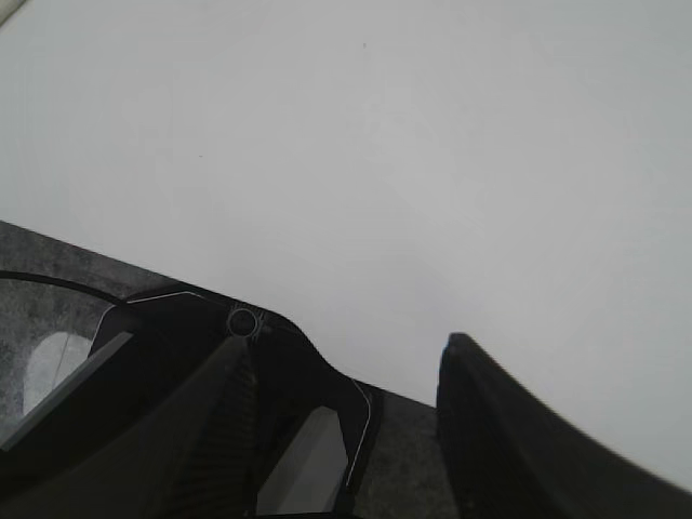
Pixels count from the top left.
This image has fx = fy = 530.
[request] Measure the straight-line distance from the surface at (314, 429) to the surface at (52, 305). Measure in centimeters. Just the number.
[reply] 69.3
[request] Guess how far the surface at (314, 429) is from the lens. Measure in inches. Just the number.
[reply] 33.7
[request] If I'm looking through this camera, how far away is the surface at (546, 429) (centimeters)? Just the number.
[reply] 8.0
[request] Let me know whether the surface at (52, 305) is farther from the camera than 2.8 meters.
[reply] No.
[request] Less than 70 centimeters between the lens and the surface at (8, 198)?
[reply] Yes.
